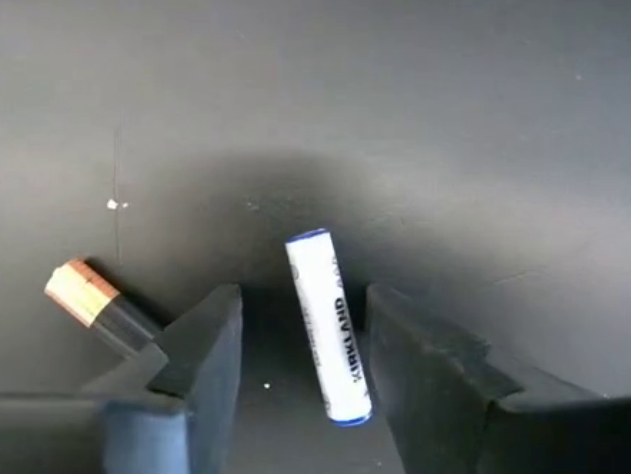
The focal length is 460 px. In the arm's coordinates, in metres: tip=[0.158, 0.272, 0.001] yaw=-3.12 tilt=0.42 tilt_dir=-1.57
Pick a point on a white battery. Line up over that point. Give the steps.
White battery: pixel (327, 327)
Spot straight below the gripper: (302, 307)
Gap right in the image ≈ 0.005 m
Gap up in the image ≈ -0.004 m
Image right, in the arm's axes = (cos(yaw), sin(yaw)) = (cos(-3.12), sin(-3.12)) = (-1.000, -0.022)
Image up, in the arm's axes = (-sin(yaw), cos(yaw)) = (0.022, -1.000)
Move = gap right × image right + gap up × image up = 0.005 × (-1.000, -0.022) + (-0.004) × (0.022, -1.000) = (-0.005, 0.004) m
Goal = tip + move = (0.158, 0.272) + (-0.005, 0.004) = (0.153, 0.276) m
Distance to move = √((-0.005)² + 0.004²) = 0.006 m
Already lined up (within 0.02 m)? 0.006 < 0.02, so yes
